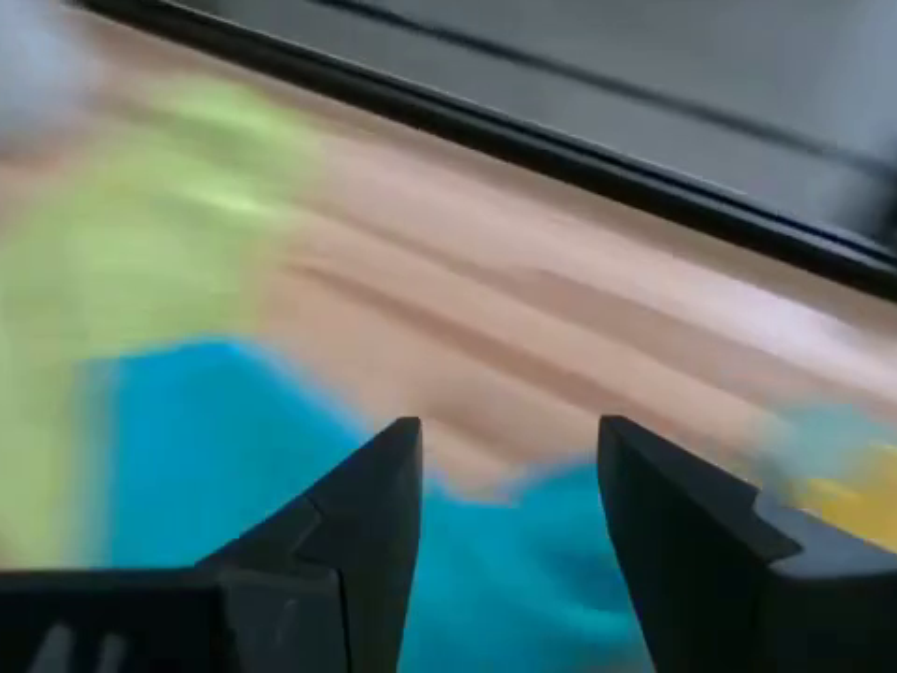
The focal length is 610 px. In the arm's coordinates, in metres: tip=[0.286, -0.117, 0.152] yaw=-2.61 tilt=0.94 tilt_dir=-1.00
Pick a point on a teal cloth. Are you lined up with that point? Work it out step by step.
Teal cloth: at (227, 432)
Going straight down, the gripper lands at: (506, 596)
Offset right in the image ≈ -0.130 m
Offset up in the image ≈ 0.077 m
Image right, in the arm's axes = (cos(yaw), sin(yaw)) = (cos(-2.61), sin(-2.61)) = (-0.862, -0.507)
Image up, in the arm's axes = (-sin(yaw), cos(yaw)) = (0.507, -0.862)
Move = offset right · image right + offset up · image up = -0.130 · (-0.862, -0.507) + 0.077 · (0.507, -0.862) = (0.151, 0.000) m
Goal = tip + move = (0.286, -0.117) + (0.151, 0.000) = (0.437, -0.117) m
Distance to move = √(0.151² + 0.000²) = 0.151 m
Lined up (within 0.02 m)? 0.151 ≥ 0.02, so no
